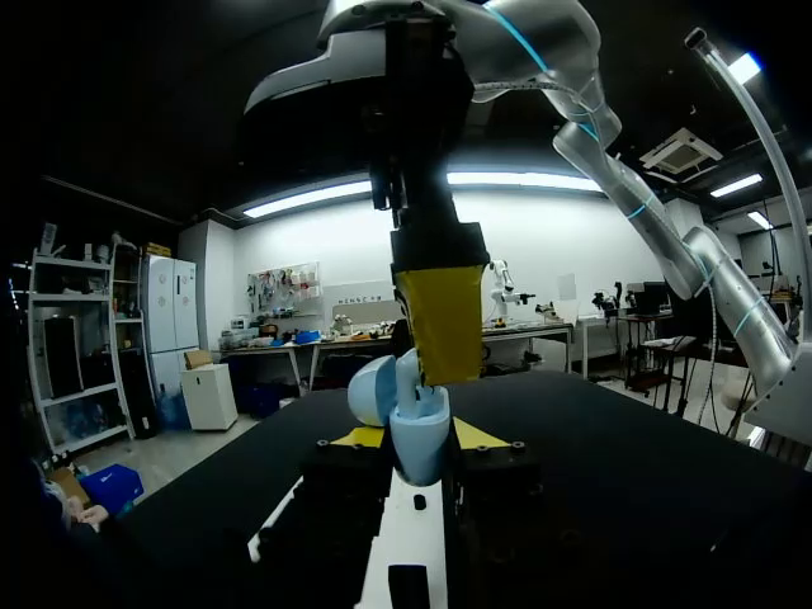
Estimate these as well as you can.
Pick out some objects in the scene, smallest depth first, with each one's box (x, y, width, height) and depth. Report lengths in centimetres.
white cabinet: [181, 364, 56, 66]; 179.4 cm
blue storage bin: [294, 331, 26, 14]; 268.8 cm
white pegboard: [246, 263, 78, 54]; 310.0 cm

